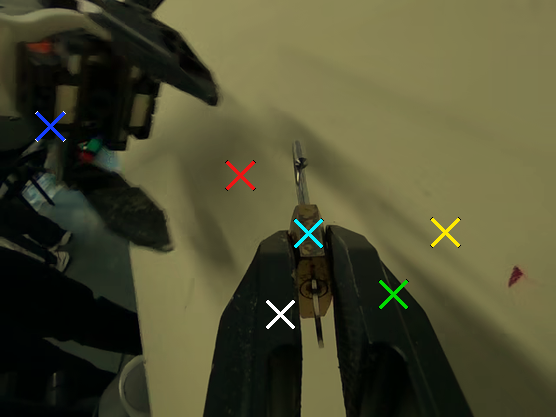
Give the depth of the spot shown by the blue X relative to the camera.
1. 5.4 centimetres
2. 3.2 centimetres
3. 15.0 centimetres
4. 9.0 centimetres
3.
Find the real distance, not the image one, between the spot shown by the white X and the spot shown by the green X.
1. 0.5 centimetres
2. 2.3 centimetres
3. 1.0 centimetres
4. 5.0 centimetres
2.
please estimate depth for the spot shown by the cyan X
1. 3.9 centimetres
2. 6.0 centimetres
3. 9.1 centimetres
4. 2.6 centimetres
3.
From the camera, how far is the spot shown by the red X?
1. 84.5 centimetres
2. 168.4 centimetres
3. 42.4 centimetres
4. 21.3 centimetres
4.
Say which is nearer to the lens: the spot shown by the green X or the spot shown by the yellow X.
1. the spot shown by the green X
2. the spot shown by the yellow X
1.
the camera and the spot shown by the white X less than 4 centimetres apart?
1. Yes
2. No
2.
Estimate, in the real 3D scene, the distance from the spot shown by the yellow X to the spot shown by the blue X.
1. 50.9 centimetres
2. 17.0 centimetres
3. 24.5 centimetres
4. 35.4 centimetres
2.
